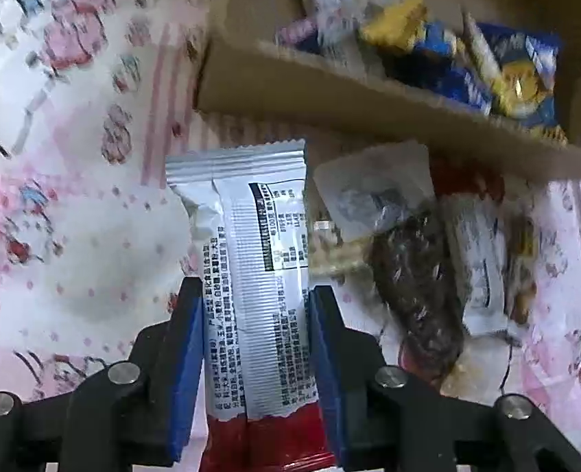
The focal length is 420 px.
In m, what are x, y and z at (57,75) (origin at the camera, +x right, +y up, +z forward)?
(-0.121, 0.082, 0.185)

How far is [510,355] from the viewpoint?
239 millimetres

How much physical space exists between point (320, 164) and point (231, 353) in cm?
13.0

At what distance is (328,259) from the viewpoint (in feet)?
0.666

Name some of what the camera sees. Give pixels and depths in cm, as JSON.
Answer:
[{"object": "silver-and-red snack bar", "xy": [254, 285], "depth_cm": 11.6}, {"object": "pink cloth", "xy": [14, 134], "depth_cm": 17.1}, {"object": "cardboard box", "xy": [391, 106], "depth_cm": 16.0}]

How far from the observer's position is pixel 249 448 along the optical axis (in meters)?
0.110

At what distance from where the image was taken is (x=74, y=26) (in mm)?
195

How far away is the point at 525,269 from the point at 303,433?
0.672 feet

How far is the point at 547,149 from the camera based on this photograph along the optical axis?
0.582 feet

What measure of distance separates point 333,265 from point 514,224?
15.0 centimetres

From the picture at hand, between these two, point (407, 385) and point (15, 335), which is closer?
point (407, 385)

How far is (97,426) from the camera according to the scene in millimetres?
63

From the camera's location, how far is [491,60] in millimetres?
225

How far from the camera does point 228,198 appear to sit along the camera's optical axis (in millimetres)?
119

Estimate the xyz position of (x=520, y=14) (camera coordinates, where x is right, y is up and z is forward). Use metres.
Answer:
(0.199, 0.178, 0.282)

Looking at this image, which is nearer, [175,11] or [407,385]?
[407,385]

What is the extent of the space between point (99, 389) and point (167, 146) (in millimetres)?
150

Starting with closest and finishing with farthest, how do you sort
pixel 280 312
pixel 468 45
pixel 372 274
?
pixel 280 312, pixel 372 274, pixel 468 45
